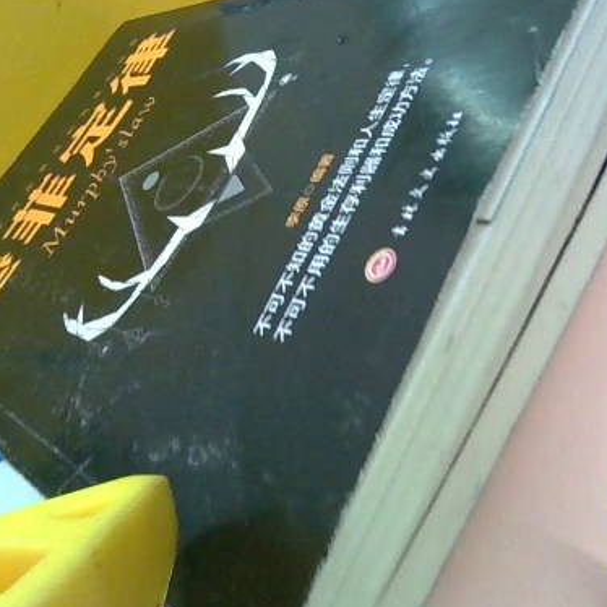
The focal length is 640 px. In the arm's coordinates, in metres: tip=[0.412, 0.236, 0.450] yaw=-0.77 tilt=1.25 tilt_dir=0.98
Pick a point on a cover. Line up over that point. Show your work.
Cover: pixel (187, 294)
Where the gripper would land: (393, 507)
Offset right in the picture ≈ -0.042 m
Offset up in the picture ≈ 0.049 m
Picture right, in the arm's axes = (cos(yaw), sin(yaw)) = (cos(-0.77), sin(-0.77)) = (0.718, -0.696)
Picture up, in the arm's axes = (-sin(yaw), cos(yaw)) = (0.696, 0.718)
Move = offset right × picture right + offset up × picture up = -0.042 × (0.718, -0.696) + 0.049 × (0.696, 0.718) = (0.004, 0.064) m
New position = tip + move = (0.412, 0.236) + (0.004, 0.064) = (0.416, 0.300) m
Distance to move = √(0.004² + 0.064²) = 0.064 m
Already lined up (within 0.02 m)? 0.064 ≥ 0.02, so no
